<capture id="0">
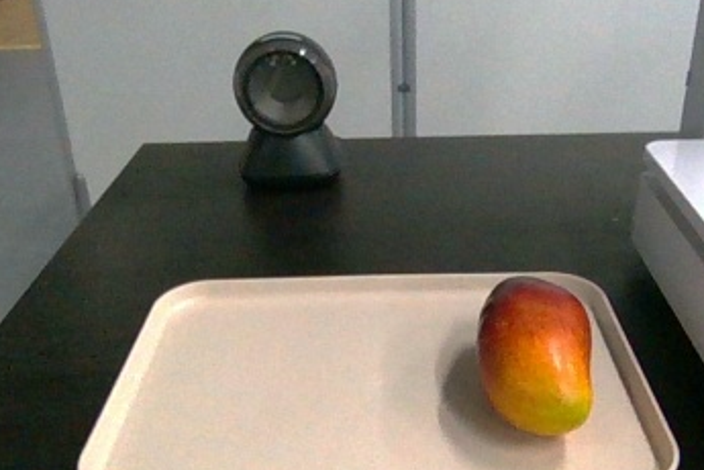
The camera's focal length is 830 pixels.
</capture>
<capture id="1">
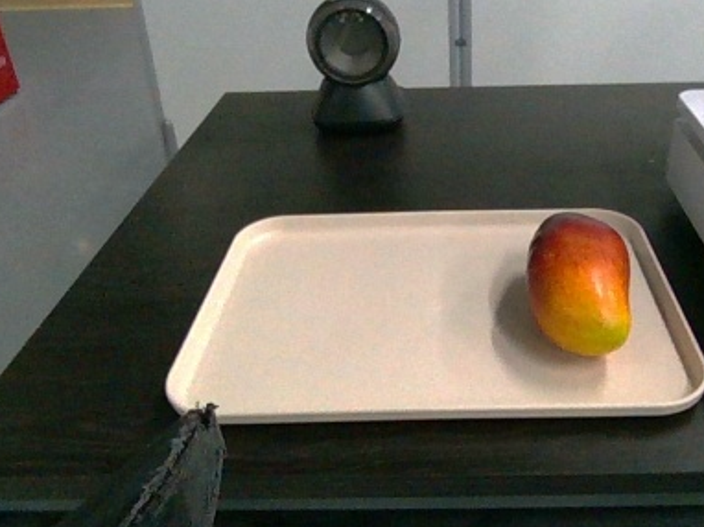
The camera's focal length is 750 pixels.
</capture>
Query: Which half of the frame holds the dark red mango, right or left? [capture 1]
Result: Right
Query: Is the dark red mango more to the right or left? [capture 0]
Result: Right
